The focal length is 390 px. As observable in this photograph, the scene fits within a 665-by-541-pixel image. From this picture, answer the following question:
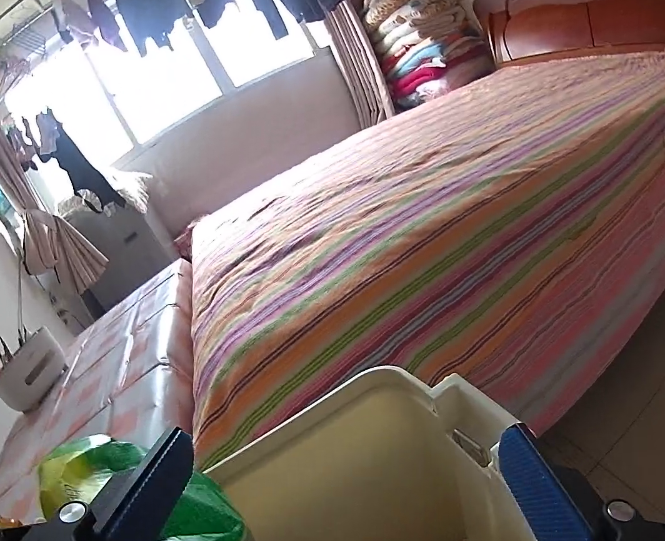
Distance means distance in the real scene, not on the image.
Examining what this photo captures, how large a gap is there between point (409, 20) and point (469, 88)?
0.918m

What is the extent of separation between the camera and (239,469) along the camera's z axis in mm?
221

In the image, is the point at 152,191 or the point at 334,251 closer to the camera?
the point at 334,251

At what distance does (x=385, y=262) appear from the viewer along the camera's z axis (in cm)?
38.6

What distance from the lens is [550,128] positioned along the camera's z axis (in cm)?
55.2

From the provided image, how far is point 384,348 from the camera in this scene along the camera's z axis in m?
0.358

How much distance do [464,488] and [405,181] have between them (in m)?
0.461

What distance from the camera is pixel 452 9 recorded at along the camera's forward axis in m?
2.087

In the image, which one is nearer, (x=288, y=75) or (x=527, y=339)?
(x=527, y=339)

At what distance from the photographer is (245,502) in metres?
0.218

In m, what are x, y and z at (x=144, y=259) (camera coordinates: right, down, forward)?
(-1.110, -0.092, 2.096)

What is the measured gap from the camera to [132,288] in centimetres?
209.3

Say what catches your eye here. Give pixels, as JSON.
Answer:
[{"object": "bag", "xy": [193, 510]}]

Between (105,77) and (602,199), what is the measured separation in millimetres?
2999

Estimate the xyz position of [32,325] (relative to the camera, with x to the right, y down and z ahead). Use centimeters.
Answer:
(-127.1, 17.6, 125.3)

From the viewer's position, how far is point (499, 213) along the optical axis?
1.309 feet

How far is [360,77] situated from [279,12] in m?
0.784

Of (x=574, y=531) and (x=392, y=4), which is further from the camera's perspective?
(x=392, y=4)
